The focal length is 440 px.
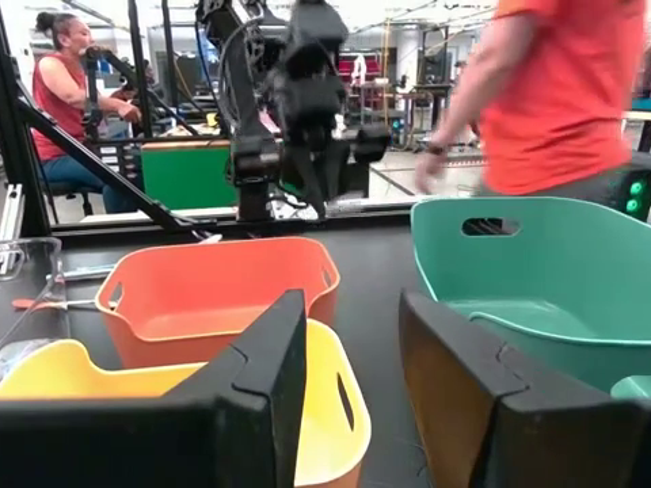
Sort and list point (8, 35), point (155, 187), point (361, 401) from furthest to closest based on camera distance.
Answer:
point (155, 187)
point (8, 35)
point (361, 401)

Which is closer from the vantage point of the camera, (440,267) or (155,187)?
(440,267)

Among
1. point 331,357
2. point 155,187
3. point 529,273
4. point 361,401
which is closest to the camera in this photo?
point 361,401

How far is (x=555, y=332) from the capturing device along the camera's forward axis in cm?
43.1

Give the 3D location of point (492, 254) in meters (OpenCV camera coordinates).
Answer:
(0.177, 0.011, 0.479)

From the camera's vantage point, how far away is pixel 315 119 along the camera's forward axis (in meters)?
0.47

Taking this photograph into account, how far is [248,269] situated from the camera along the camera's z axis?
482 mm

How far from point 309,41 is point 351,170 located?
0.14 m

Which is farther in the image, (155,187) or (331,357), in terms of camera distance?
(155,187)

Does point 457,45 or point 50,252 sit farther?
point 457,45

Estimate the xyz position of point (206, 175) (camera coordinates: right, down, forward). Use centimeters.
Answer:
(-53.8, -30.9, 197.7)

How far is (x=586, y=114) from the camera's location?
3.326 feet

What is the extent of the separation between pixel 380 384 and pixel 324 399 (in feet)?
0.24

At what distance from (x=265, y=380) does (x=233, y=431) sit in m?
0.02

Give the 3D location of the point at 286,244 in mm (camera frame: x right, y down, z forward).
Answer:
(-43, 1, 480)

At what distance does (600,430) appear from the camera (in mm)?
44

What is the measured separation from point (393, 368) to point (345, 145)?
9.44 inches

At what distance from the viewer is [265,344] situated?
0.244ft

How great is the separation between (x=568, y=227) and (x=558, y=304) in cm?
8.0

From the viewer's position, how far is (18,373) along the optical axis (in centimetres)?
25.2

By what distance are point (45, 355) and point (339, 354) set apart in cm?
18.5

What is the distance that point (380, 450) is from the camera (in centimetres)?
29.6

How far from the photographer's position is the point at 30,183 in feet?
2.19
